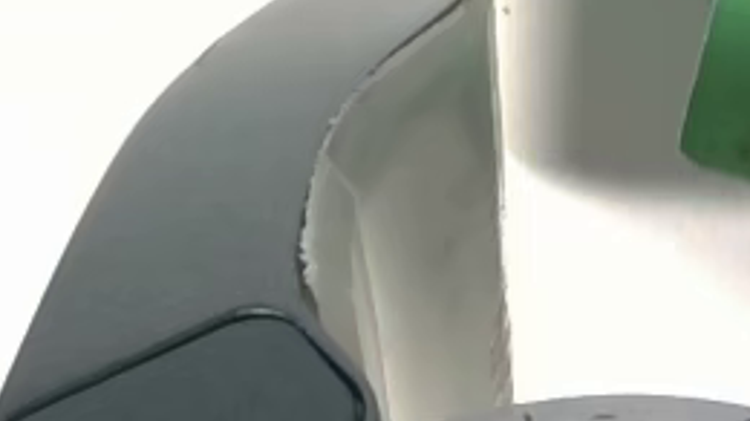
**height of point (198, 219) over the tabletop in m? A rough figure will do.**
0.10 meters

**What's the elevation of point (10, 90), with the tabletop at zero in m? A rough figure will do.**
0.00 meters

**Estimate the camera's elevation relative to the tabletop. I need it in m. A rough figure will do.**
0.16 meters

